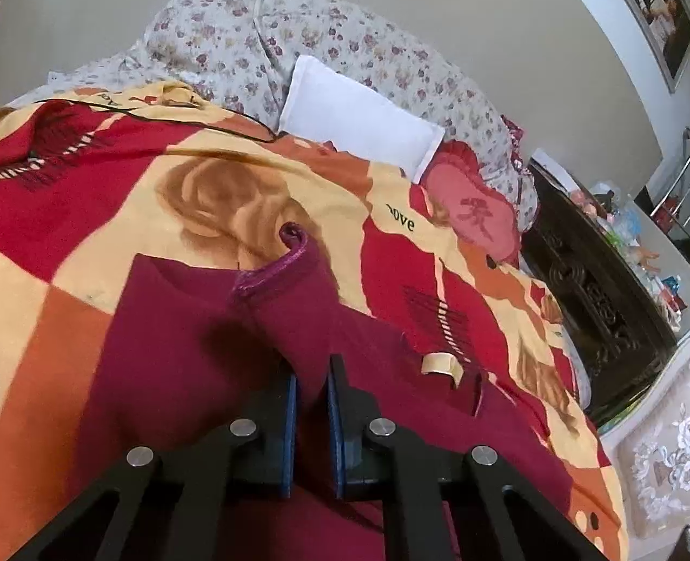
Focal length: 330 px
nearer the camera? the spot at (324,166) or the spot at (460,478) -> spot at (460,478)
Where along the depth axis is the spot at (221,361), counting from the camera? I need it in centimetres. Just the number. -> 13.4
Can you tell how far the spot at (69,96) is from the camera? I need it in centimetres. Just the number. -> 29.8
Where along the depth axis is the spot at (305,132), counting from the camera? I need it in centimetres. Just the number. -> 67.0
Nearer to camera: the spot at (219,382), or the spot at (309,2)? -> spot at (219,382)
